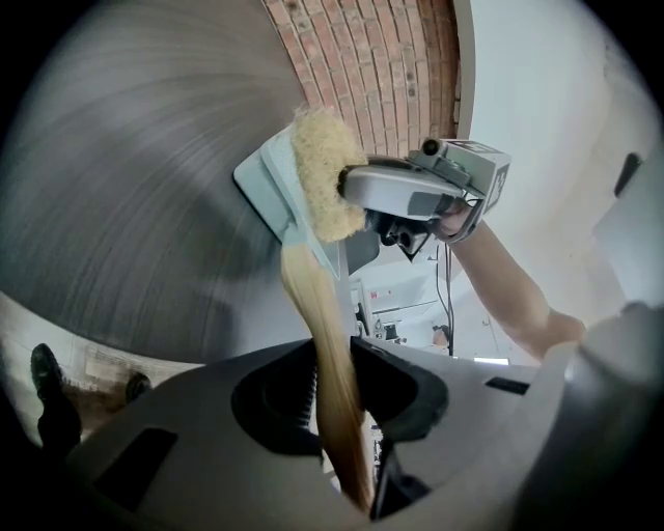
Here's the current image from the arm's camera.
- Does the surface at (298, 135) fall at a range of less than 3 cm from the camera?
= No.
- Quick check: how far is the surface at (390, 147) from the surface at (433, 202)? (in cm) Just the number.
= 77.9
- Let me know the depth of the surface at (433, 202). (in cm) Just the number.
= 10.4
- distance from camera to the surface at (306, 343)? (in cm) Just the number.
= 9.7
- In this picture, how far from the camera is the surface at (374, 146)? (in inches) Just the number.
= 25.4
